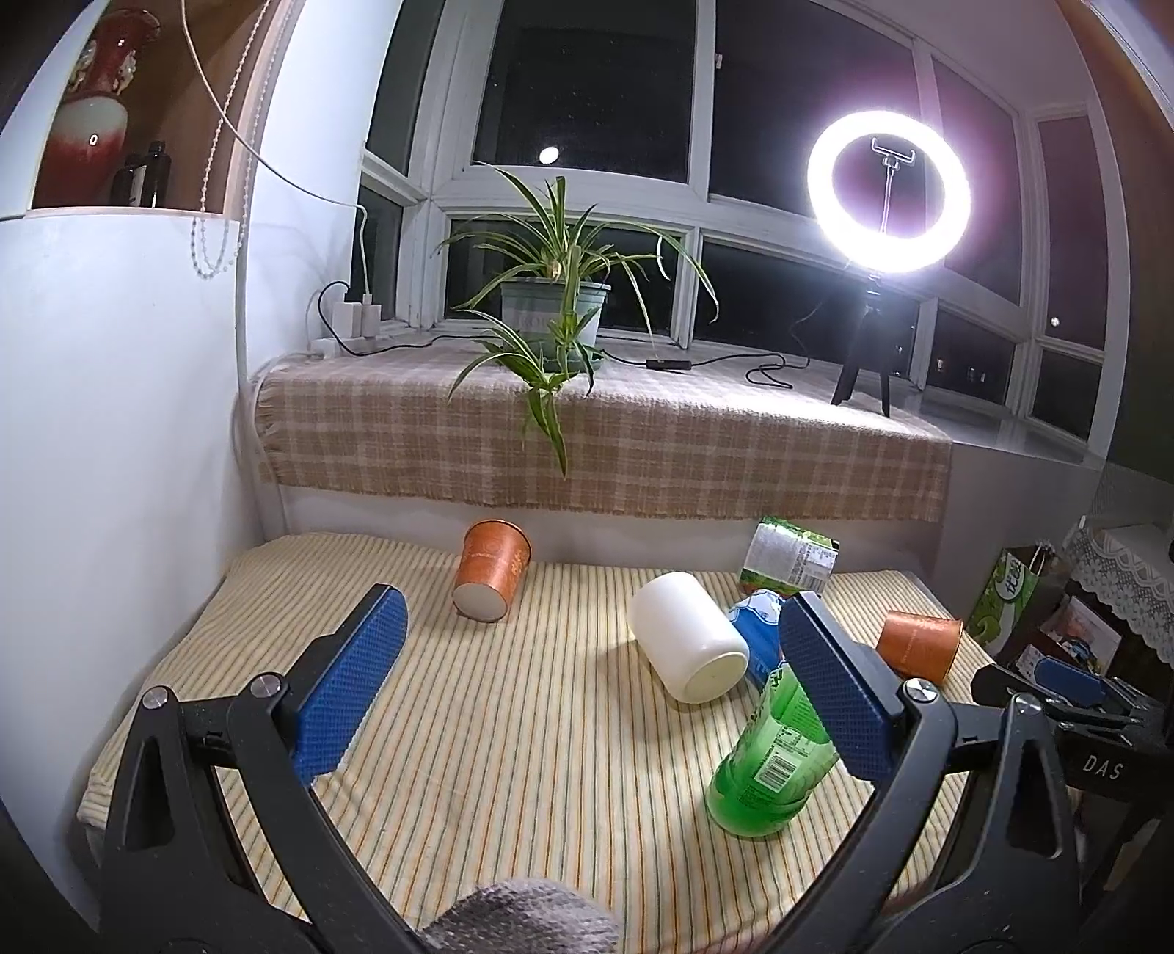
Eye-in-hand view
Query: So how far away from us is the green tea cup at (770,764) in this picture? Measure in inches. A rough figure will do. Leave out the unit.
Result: 7
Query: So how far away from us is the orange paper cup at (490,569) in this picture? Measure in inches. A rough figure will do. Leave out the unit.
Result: 16
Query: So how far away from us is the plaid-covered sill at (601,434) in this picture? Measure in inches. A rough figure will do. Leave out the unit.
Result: 19
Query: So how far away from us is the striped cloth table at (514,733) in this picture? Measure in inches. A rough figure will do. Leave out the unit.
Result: 11
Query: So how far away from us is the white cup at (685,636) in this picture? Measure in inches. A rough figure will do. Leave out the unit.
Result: 12
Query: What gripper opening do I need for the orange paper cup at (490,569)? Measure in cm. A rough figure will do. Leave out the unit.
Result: 6
